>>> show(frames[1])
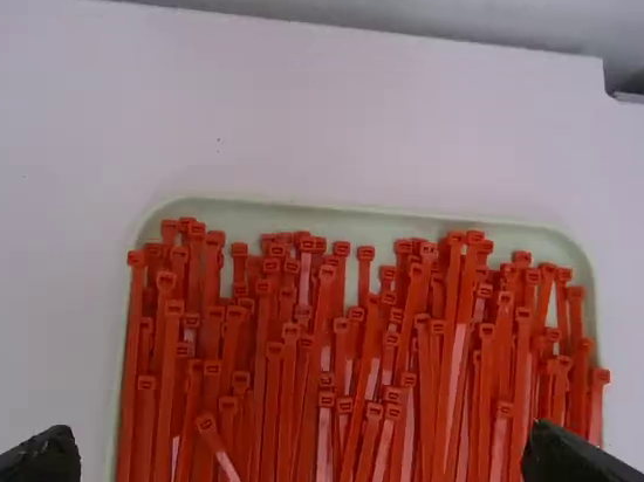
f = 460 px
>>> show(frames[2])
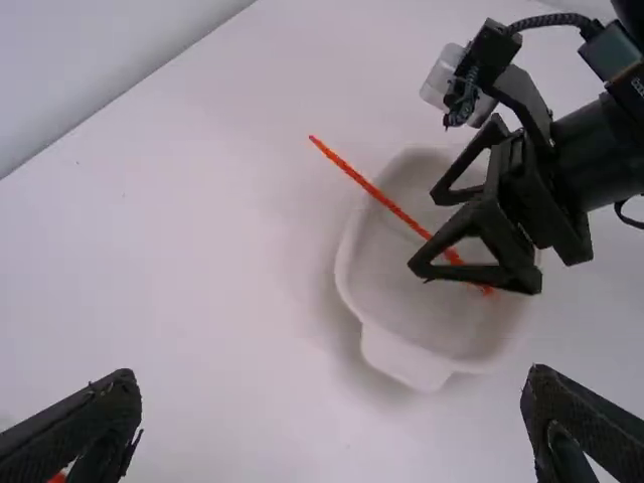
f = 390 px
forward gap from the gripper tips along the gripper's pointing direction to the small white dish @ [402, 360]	5 inches
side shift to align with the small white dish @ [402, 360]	Right by 2 inches
